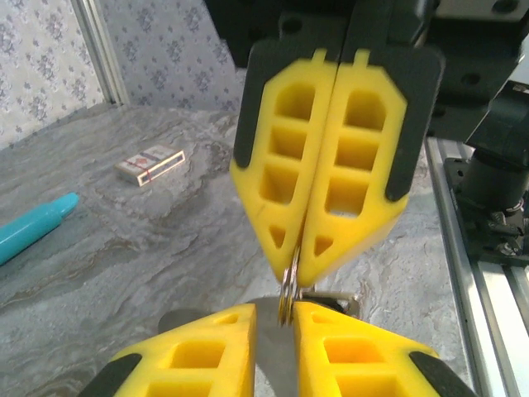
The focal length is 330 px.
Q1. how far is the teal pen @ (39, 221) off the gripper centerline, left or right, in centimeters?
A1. left: 27.0 cm

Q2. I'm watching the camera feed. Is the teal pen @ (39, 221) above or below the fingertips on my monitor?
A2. above

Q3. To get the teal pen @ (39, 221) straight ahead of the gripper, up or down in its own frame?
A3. down

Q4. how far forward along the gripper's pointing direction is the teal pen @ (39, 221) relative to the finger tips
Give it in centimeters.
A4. 25.3 cm

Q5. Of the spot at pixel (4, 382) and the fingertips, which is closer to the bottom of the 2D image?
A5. the spot at pixel (4, 382)

